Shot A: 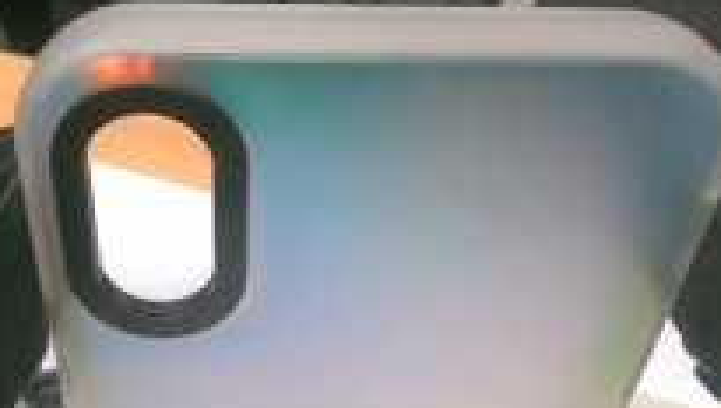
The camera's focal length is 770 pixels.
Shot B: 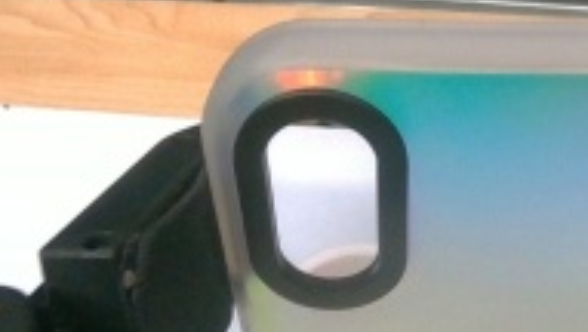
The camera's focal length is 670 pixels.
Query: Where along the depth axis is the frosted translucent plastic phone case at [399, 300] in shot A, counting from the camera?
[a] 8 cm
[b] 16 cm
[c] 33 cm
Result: a
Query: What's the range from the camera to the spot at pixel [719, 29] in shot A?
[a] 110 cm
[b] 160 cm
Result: b
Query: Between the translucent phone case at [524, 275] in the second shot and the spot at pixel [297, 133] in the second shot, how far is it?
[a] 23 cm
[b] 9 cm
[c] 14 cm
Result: a
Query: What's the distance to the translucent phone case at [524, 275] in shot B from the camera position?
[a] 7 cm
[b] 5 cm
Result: a
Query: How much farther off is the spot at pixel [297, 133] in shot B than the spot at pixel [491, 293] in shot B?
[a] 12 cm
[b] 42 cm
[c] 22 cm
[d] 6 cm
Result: c
